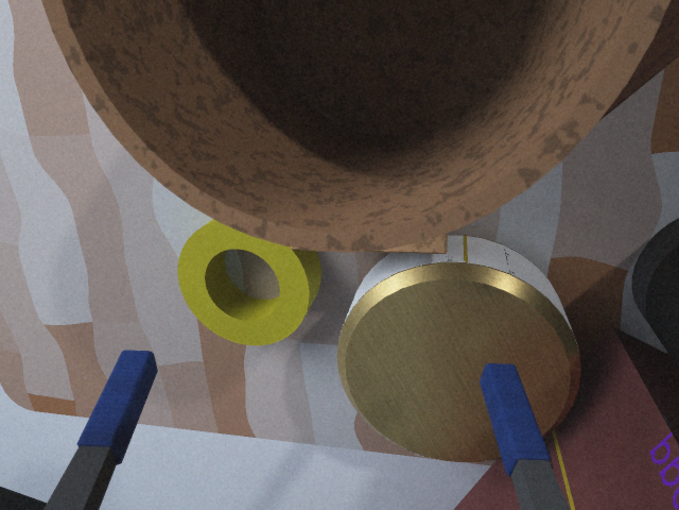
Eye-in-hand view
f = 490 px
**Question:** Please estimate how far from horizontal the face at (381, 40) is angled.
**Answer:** Approx. 0 deg

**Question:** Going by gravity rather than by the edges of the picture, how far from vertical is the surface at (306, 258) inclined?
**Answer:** Approx. 1 deg

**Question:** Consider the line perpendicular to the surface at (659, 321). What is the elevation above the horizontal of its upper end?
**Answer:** Approx. 0 deg

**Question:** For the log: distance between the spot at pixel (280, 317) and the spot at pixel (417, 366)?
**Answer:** Approx. 0.059 m

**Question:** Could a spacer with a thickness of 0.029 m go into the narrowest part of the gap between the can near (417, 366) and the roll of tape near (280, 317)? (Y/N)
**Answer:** N

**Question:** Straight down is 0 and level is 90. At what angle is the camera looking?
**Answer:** Approx. 26 deg

